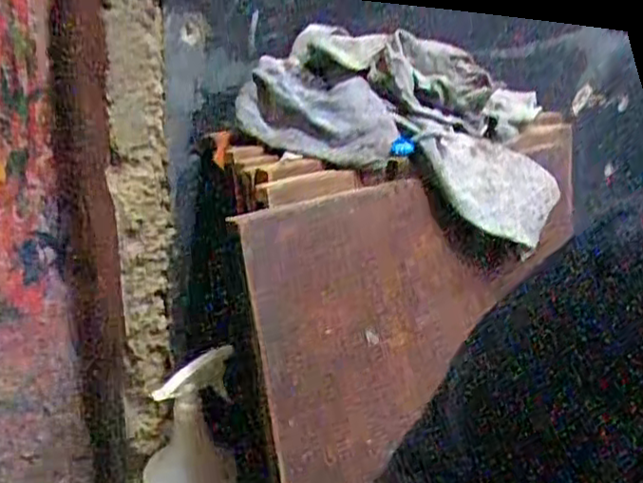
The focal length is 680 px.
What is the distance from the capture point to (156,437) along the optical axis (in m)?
0.860

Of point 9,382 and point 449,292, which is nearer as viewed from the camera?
point 449,292

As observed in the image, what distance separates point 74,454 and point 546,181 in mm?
698

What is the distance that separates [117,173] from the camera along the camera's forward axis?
66.9 cm

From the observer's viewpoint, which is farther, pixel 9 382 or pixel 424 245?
pixel 9 382

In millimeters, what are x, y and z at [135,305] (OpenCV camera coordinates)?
(-206, 71, 751)

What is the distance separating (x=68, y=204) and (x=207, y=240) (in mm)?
172

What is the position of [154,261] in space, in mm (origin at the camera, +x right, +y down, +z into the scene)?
(-181, 22, 736)

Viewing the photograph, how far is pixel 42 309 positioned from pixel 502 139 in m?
0.570

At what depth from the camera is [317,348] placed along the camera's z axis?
55.4cm

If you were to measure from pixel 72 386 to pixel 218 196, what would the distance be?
34.3 centimetres

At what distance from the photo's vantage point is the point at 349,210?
559mm

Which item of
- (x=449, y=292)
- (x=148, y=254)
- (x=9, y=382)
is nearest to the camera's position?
(x=449, y=292)

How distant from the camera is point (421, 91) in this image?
0.626m

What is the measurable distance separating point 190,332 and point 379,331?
299mm

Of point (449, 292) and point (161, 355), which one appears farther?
point (161, 355)

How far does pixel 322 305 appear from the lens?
1.799 ft

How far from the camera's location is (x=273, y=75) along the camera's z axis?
25.55 inches

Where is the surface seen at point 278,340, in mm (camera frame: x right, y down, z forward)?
(-33, 78, 532)

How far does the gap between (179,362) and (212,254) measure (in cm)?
14.3

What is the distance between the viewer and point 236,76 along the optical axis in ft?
2.285

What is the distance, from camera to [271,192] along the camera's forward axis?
541 millimetres

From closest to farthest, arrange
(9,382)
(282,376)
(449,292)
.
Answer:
(282,376), (449,292), (9,382)
